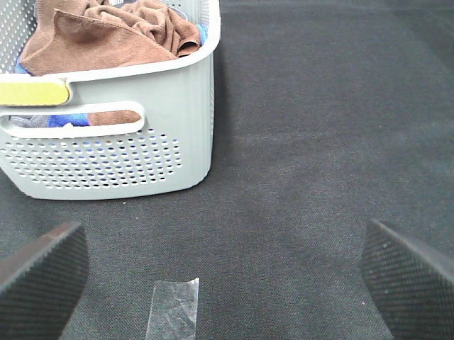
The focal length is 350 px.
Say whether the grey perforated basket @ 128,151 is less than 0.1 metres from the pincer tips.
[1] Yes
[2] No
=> 2
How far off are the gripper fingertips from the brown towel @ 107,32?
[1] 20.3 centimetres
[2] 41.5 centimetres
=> 2
